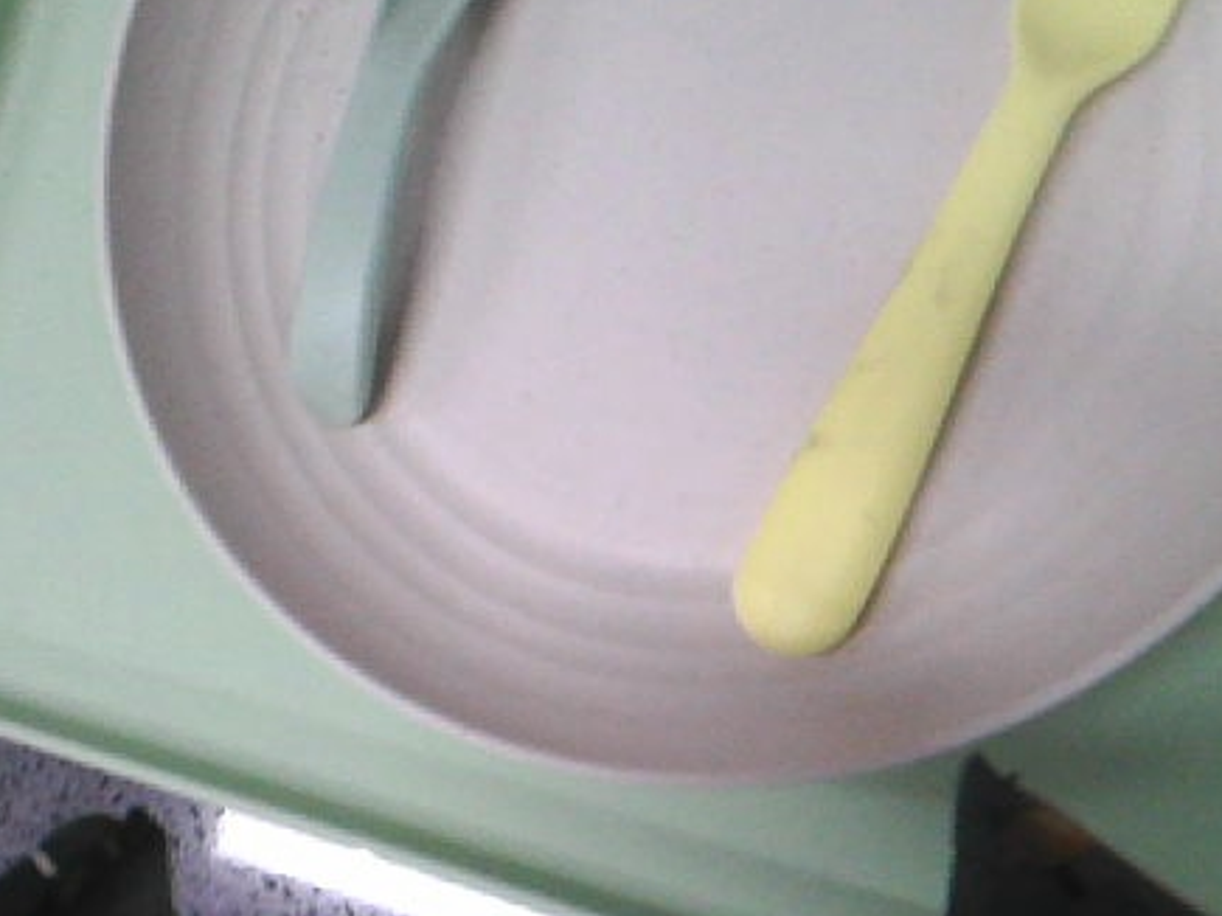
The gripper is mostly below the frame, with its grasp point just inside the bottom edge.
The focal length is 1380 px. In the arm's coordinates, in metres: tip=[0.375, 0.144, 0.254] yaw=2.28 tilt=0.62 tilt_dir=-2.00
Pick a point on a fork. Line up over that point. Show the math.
Fork: pixel (956, 310)
Going straight down, the gripper lands at: (775, 848)
Error right in the image: about 0.037 m
Error up in the image: about 0.089 m
Image right, in the arm's axes = (cos(yaw), sin(yaw)) = (cos(2.28), sin(2.28)) = (-0.651, 0.759)
Image up, in the arm's axes = (-sin(yaw), cos(yaw)) = (-0.759, -0.651)
Move = error right * image right + error up * image up = 0.037 * (-0.651, 0.759) + 0.089 * (-0.759, -0.651) = (-0.092, -0.030) m
Target = tip + move = (0.375, 0.144) + (-0.092, -0.030) = (0.283, 0.114) m
Distance to move = sqrt((-0.092)^2 + (-0.030)^2) = 0.097 m
Lined up before the move (within 0.02 m)? 0.097 >= 0.02, so no
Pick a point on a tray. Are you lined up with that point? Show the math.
Tray: pixel (1, 532)
Going straight down, the gripper lands at: (775, 848)
Error right in the image: about -0.157 m
Error up in the image: about 0.067 m
Image right, in the arm's axes = (cos(yaw), sin(yaw)) = (cos(2.28), sin(2.28)) = (-0.651, 0.759)
Image up, in the arm's axes = (-sin(yaw), cos(yaw)) = (-0.759, -0.651)
Move = error right * image right + error up * image up = -0.157 * (-0.651, 0.759) + 0.067 * (-0.759, -0.651) = (0.051, -0.163) m
Target = tip + move = (0.375, 0.144) + (0.051, -0.163) = (0.426, -0.019) m
Distance to move = sqrt(0.051^2 + (-0.163)^2) = 0.171 m
Lined up (within 0.02 m)? 0.171 >= 0.02, so no
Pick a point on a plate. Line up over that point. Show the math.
Plate: pixel (757, 363)
Going straight down, the gripper lands at: (775, 848)
Error right in the image: about 0.002 m
Error up in the image: about 0.087 m
Image right, in the arm's axes = (cos(yaw), sin(yaw)) = (cos(2.28), sin(2.28)) = (-0.651, 0.759)
Image up, in the arm's axes = (-sin(yaw), cos(yaw)) = (-0.759, -0.651)
Move = error right * image right + error up * image up = 0.002 * (-0.651, 0.759) + 0.087 * (-0.759, -0.651) = (-0.067, -0.055) m
Target = tip + move = (0.375, 0.144) + (-0.067, -0.055) = (0.308, 0.089) m
Distance to move = sqrt((-0.067)^2 + (-0.055)^2) = 0.087 m
Lined up before the move (within 0.02 m)? 0.087 >= 0.02, so no
